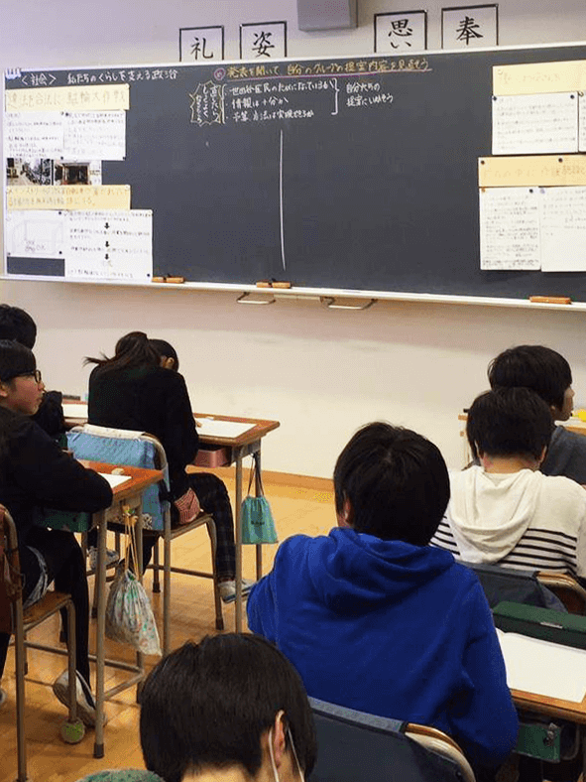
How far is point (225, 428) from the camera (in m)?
4.44
